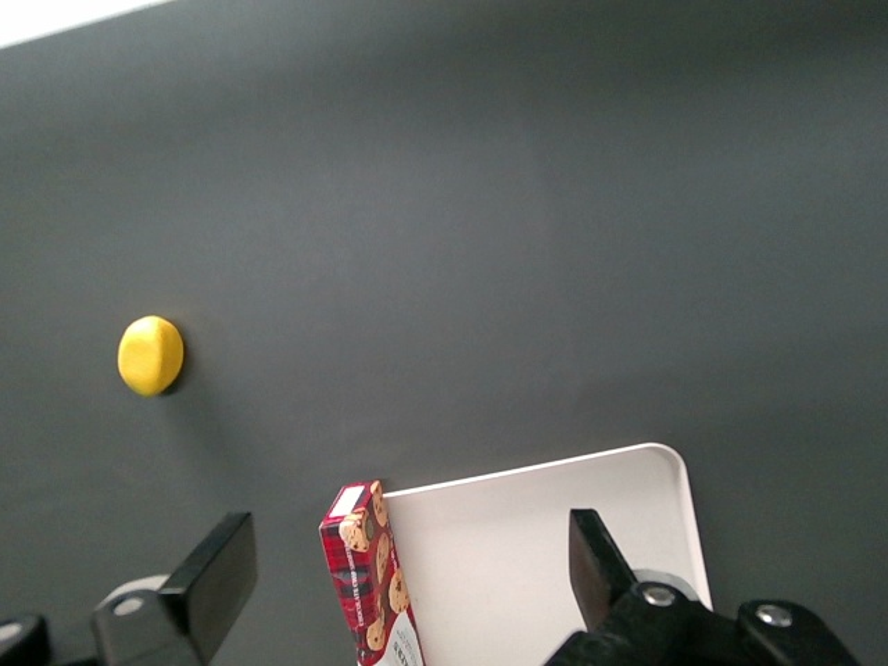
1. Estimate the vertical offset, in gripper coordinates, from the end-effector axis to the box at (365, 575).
218 mm down.
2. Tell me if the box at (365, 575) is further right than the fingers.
Nope
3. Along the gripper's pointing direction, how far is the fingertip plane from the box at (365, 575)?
Approximately 302 mm.
